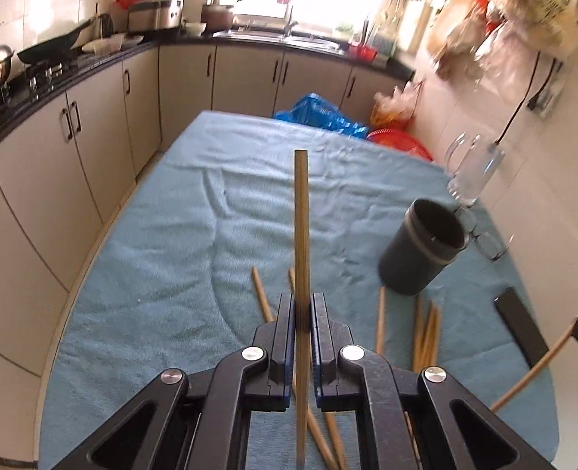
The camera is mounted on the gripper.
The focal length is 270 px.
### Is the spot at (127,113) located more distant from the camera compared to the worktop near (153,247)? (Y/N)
Y

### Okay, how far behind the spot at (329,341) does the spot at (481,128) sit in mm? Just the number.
575

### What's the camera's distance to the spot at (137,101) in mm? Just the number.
1091

